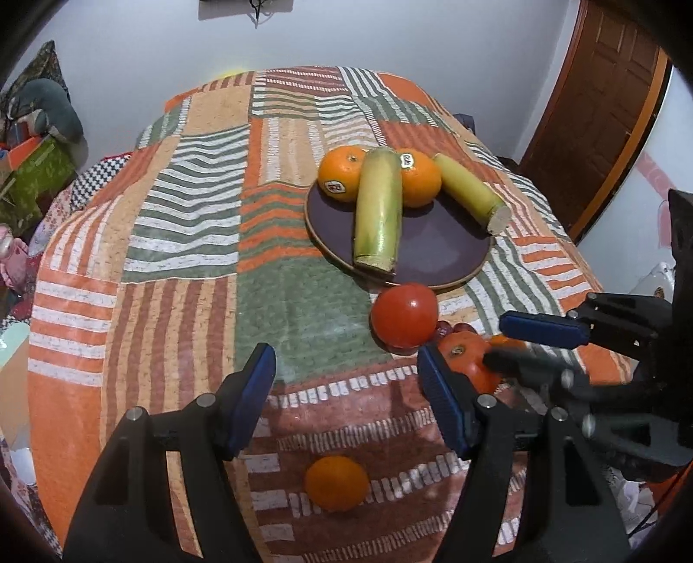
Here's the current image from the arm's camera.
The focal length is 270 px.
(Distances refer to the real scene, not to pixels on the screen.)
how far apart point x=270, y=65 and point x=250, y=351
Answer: Approximately 130 cm.
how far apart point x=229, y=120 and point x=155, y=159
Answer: Approximately 14 cm.
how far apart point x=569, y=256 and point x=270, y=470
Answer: Approximately 43 cm.
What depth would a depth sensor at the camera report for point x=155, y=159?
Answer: It's about 29 cm away.
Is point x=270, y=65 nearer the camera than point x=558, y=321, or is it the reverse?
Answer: It's point x=558, y=321.
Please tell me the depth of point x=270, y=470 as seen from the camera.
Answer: Depth: 12 cm.
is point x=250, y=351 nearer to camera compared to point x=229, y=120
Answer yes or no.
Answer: Yes.
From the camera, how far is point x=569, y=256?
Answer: That's 29 cm.
